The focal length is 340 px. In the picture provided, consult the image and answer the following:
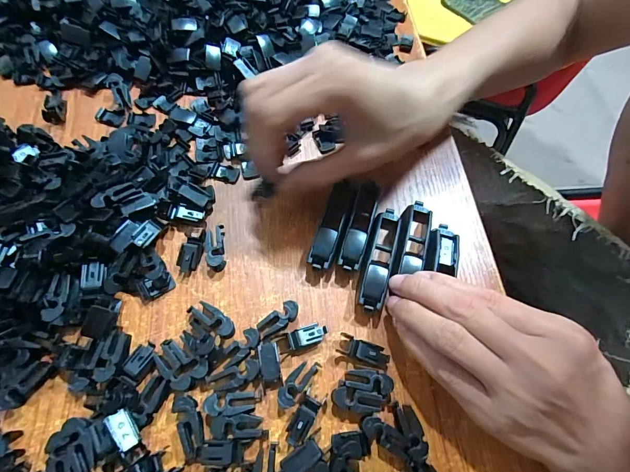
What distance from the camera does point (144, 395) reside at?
6.98 inches

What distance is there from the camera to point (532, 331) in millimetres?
158

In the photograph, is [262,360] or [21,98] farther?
[21,98]

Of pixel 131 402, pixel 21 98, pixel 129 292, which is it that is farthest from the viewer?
pixel 21 98

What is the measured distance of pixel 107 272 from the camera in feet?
0.65

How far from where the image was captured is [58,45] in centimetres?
27.8

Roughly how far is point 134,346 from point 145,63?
220mm

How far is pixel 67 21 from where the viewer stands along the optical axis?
275mm

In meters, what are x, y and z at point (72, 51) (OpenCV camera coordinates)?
(-0.196, -0.150, 0.273)

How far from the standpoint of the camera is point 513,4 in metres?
0.26

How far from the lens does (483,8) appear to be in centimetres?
69.5

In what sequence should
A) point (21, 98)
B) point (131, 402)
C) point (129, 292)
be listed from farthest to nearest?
1. point (21, 98)
2. point (129, 292)
3. point (131, 402)

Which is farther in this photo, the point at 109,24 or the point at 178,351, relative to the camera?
the point at 109,24

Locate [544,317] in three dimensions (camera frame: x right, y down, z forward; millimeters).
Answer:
(109, 38, 160)

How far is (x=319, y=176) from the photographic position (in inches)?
7.58

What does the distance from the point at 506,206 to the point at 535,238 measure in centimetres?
4.7

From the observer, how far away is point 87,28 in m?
0.28

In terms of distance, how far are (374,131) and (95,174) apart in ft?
0.60

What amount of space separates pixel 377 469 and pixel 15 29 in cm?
42.1

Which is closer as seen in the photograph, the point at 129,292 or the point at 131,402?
the point at 131,402

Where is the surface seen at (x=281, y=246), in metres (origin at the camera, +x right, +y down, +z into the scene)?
(-0.023, 0.007, 0.229)

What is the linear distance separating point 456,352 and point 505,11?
26.3cm

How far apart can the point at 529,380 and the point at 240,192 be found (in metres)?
0.20
